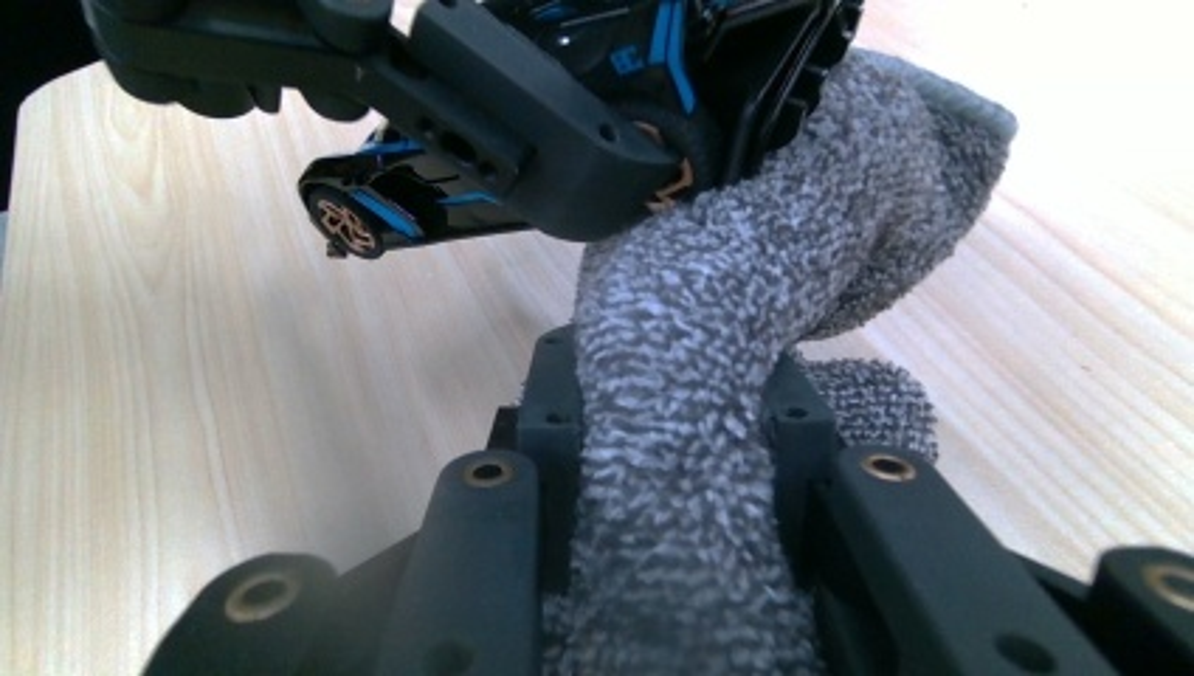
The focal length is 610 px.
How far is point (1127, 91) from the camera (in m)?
0.236
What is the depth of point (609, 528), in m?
0.067
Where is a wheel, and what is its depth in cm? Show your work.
Pixel: (350, 226)
Opposite edges: (307, 198), (382, 252)
Span in the image = √((382 − 307)² + (252 − 198)²) = 92 px
True span ≈ 2.2 cm
Depth = focal length × true span ÷ span in the image = 610 × 2.2 ÷ 92 = 14.6 cm
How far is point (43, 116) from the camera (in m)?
0.366
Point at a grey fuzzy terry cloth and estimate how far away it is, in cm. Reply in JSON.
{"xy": [770, 263], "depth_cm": 8.0}
